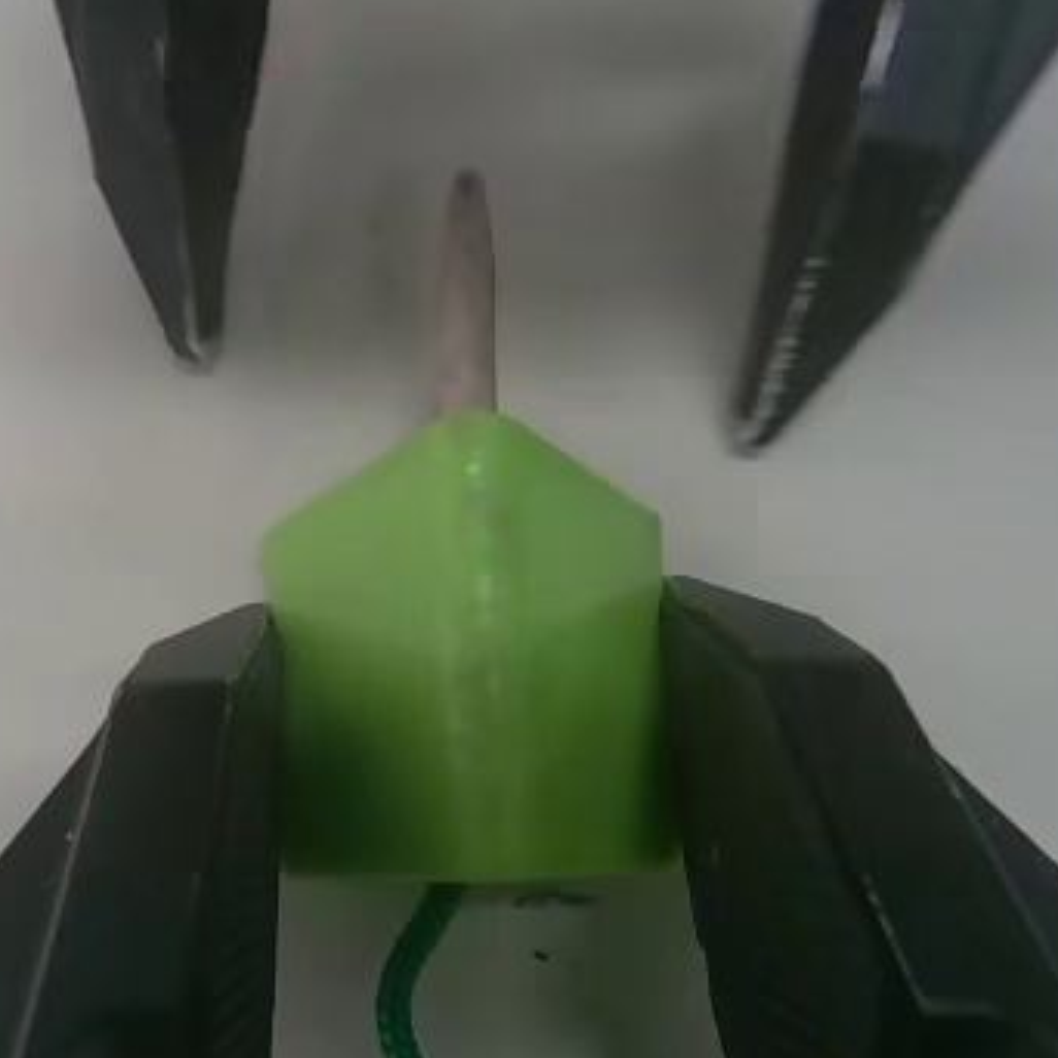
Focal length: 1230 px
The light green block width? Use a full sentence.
A gripper closing on the light green block needs an opening of about 3 centimetres.
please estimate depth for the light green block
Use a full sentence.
The range from the camera to the light green block is 8 centimetres.
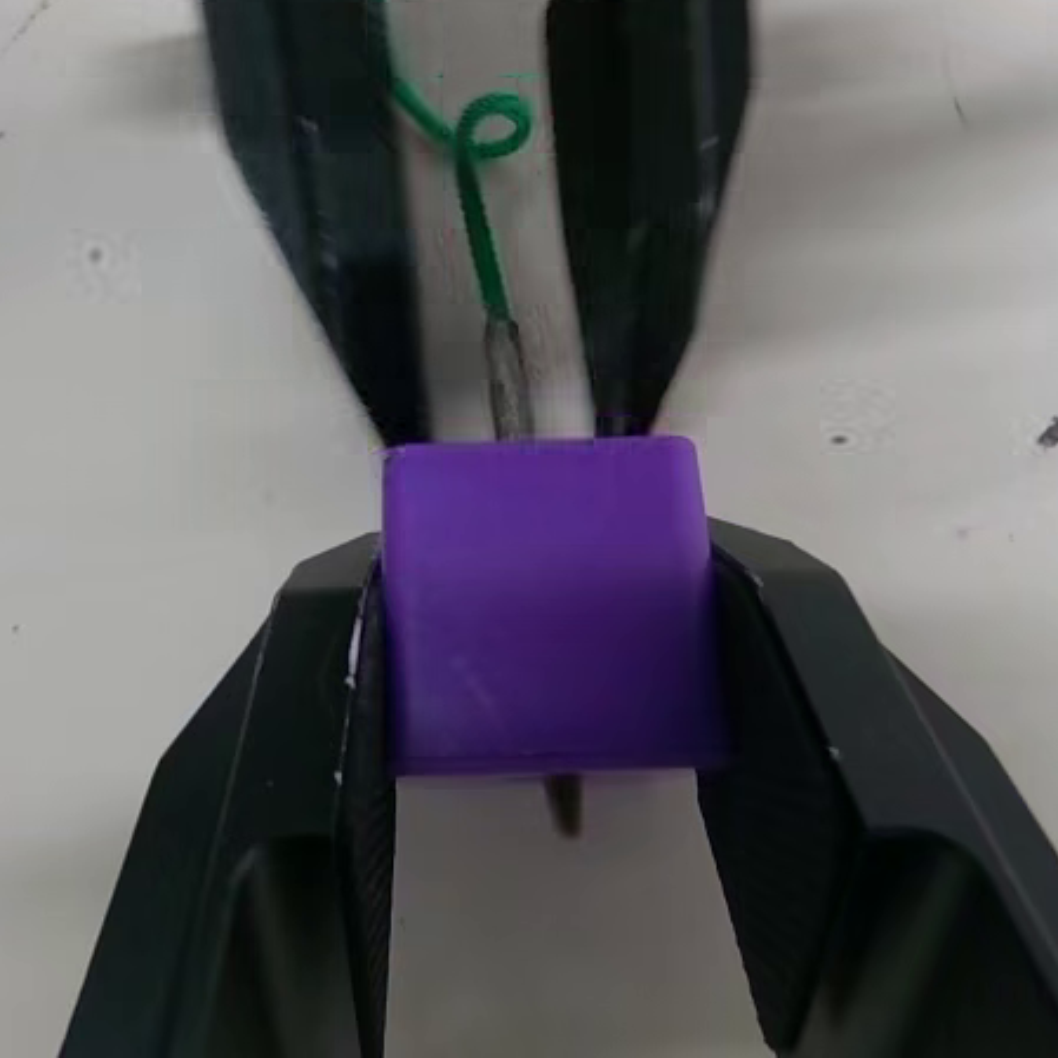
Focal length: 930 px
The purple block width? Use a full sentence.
A gripper closing on the purple block needs an opening of about 3 centimetres.
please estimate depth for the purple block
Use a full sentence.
The range from the camera to the purple block is 8 centimetres.
